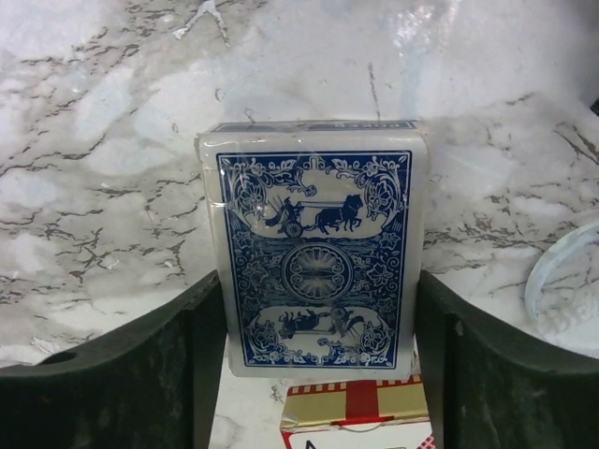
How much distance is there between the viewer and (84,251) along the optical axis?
158mm

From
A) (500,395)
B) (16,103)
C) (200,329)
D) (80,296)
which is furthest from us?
(80,296)

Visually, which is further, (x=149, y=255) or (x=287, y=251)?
(x=149, y=255)

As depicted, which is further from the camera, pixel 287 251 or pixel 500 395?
pixel 287 251

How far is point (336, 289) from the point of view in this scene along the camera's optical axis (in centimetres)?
12.7

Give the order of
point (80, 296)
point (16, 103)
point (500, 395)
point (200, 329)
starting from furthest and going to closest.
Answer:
point (80, 296)
point (16, 103)
point (200, 329)
point (500, 395)

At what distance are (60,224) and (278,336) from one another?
8.9cm

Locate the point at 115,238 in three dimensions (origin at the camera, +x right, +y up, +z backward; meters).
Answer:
(-0.067, -0.005, -0.154)

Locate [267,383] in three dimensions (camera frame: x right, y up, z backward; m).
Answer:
(-0.014, -0.069, -0.177)

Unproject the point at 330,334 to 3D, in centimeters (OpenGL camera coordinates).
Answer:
(1.1, -3.6, -13.3)

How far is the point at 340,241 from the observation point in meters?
0.120

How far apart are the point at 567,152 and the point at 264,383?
0.148 m

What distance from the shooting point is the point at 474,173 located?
5.06 inches

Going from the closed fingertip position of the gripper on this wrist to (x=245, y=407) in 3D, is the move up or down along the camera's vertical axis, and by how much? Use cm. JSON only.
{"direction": "down", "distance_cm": 6.3}

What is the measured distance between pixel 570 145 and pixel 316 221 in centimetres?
8.5

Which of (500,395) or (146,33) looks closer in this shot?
(500,395)

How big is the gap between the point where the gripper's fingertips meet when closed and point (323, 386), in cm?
5.4

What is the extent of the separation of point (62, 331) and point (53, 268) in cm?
3.1

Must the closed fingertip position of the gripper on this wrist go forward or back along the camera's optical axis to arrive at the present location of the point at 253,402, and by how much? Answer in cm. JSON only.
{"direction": "forward", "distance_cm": 3.4}

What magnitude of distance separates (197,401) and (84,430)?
4.8cm

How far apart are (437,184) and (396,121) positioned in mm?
26

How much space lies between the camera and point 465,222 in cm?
13.6

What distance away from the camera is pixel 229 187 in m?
0.118

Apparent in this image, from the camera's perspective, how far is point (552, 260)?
13.8 cm

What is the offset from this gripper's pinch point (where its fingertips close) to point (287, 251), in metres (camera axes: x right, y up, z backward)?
(-0.013, 0.012, 0.025)

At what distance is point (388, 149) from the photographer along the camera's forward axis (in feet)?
0.356

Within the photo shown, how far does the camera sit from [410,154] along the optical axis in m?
0.108
